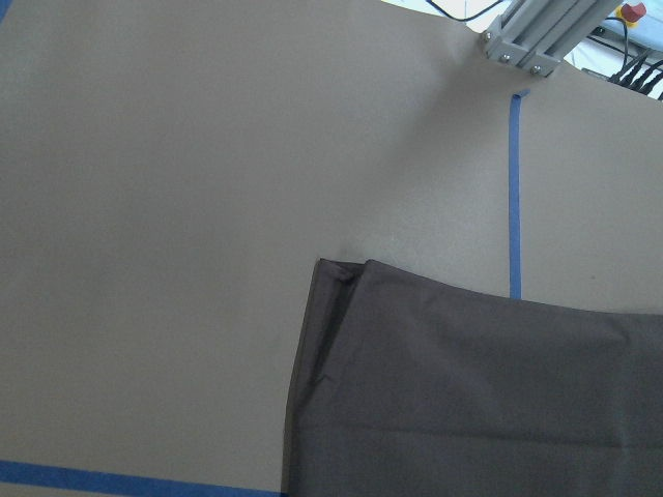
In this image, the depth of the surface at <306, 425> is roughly 29.3 cm.
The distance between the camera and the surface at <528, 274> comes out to 37.9 cm.
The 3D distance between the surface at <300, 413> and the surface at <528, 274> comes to 20.9 cm.
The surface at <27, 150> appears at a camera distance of 29.9 cm.
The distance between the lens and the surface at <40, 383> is 26.2 cm.
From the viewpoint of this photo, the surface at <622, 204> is 43.2 cm away.
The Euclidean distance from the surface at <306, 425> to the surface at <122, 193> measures 18.6 cm.
